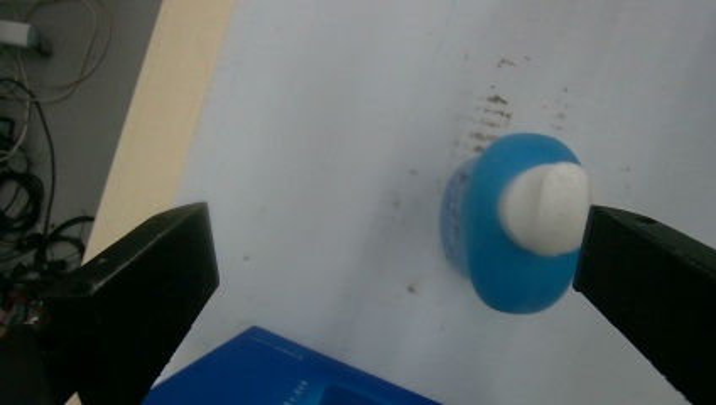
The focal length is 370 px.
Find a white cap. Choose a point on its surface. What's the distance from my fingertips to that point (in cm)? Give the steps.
Where the fingertips would meet: at (389, 227), depth ~ 11.4 cm
White cap: at (546, 201), depth ~ 12.4 cm
Ahead = object depth - fingertip depth = 12.4 - 11.4 = 1.0 cm
Right of the fingertips ~ 5.4 cm
Down from the fingertips ~ -0.8 cm
Straight-line distance = sqrt(ahead**2 + right**2 + down**2) = sqrt(1.0**2 + 5.4**2 + (-0.8)**2) = 5.5 cm
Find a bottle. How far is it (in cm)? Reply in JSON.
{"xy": [517, 191], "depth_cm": 13.2}
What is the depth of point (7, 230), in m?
1.156
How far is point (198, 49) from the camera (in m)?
0.378
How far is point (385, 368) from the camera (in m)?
0.323
